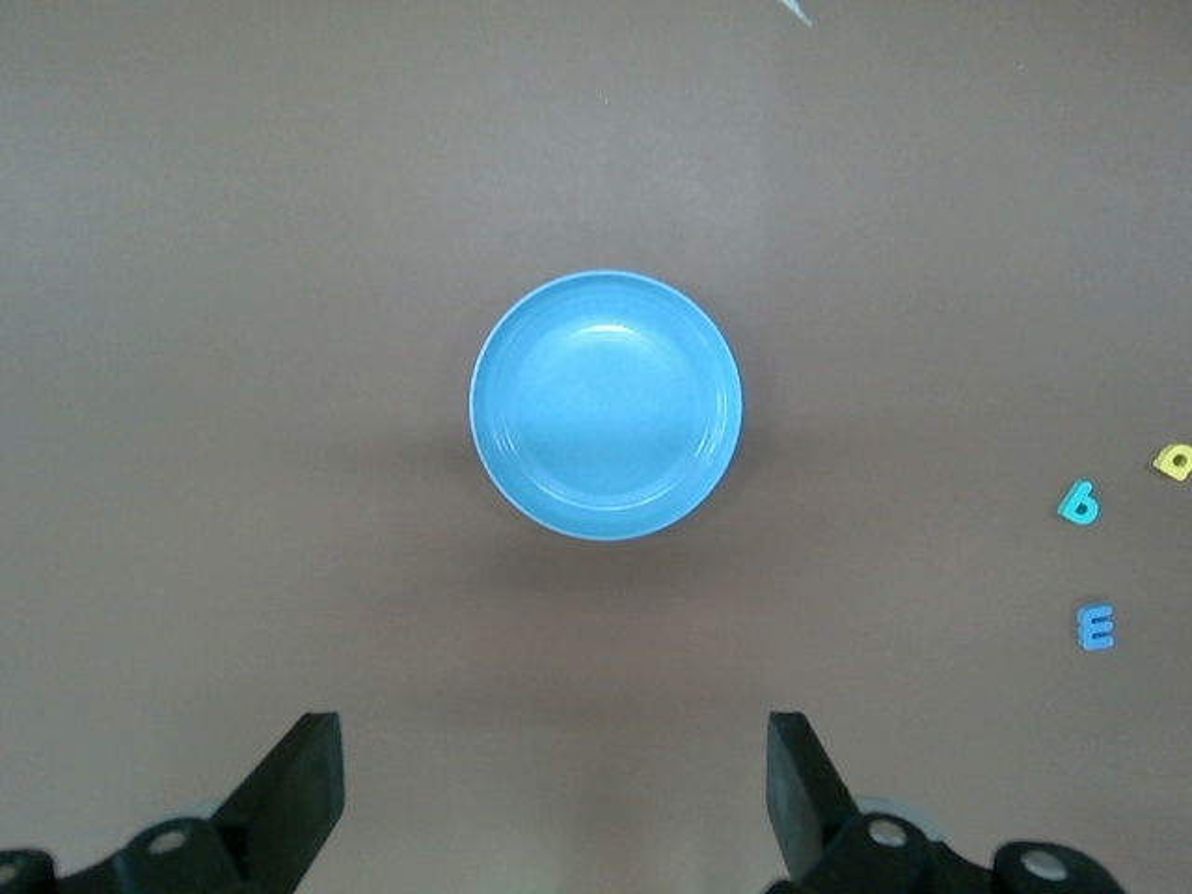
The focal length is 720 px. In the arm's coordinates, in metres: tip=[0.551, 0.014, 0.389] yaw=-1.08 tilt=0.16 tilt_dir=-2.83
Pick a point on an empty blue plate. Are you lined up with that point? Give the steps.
Empty blue plate: at (606, 405)
Spot straight below the gripper: (602, 409)
Offset right in the image ≈ 0.004 m
Offset up in the image ≈ 0.003 m
Image right, in the arm's axes = (cos(yaw), sin(yaw)) = (cos(-1.08), sin(-1.08)) = (0.471, -0.882)
Image up, in the arm's axes = (-sin(yaw), cos(yaw)) = (0.882, 0.471)
Move = offset right · image right + offset up · image up = 0.004 · (0.471, -0.882) + 0.003 · (0.882, 0.471) = (0.005, -0.002) m
Goal = tip + move = (0.551, 0.014) + (0.005, -0.002) = (0.556, 0.012) m
Distance to move = √(0.005² + (-0.002)²) = 0.005 m
Lined up (within 0.02 m)? 0.005 < 0.02, so yes
